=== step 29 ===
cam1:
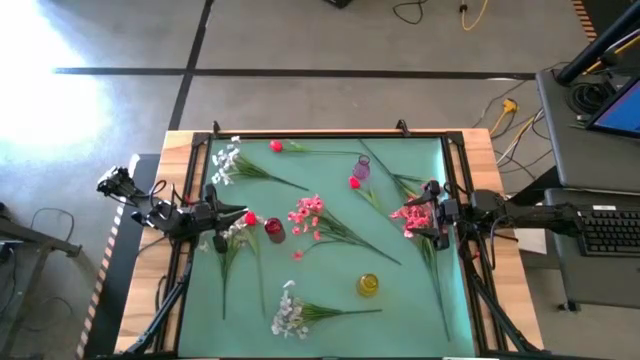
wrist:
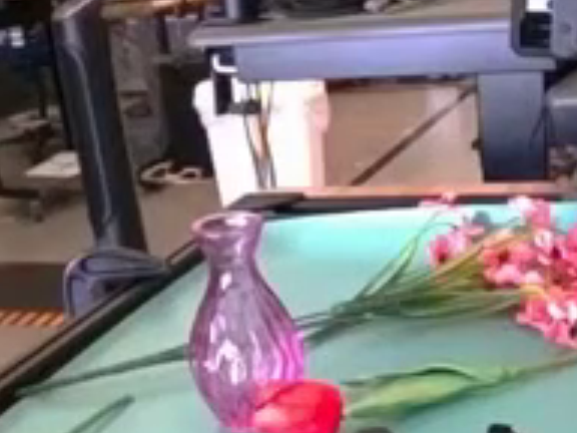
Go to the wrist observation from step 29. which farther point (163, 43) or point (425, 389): point (163, 43)
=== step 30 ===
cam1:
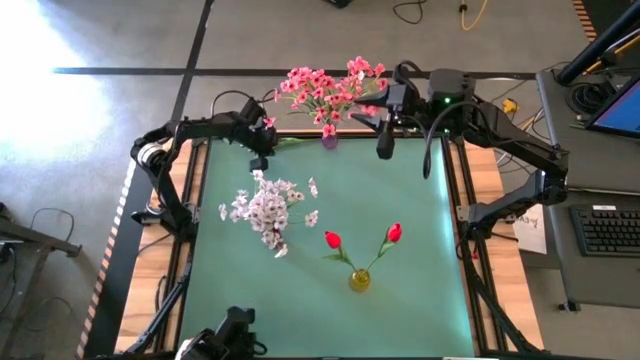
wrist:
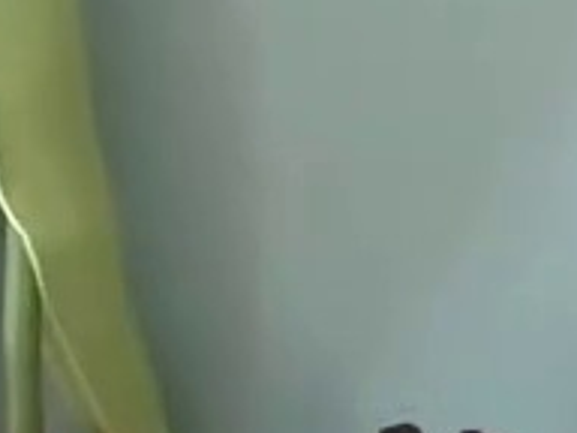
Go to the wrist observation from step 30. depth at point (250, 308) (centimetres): 13.0
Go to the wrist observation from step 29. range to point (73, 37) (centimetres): 255.5
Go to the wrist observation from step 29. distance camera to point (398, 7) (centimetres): 114.0
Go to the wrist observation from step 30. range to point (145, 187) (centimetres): 13.5
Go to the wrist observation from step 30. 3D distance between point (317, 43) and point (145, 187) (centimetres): 3.1
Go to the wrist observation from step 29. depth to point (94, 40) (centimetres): 258.0
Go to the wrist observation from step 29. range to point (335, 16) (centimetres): 115.9
